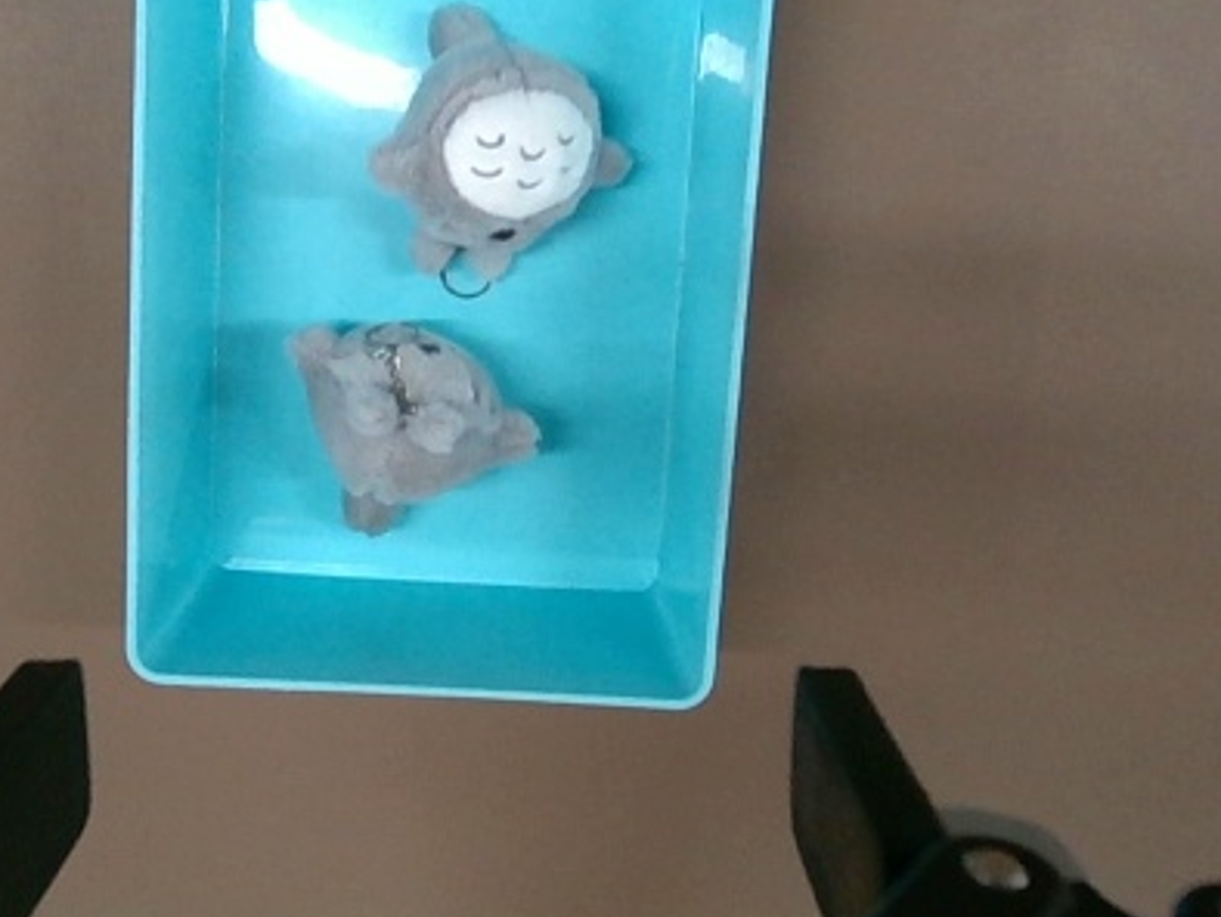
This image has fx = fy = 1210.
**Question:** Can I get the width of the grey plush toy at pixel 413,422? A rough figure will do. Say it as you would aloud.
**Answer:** Eight centimetres.

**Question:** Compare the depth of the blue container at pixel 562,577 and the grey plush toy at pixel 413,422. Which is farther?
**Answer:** The blue container.

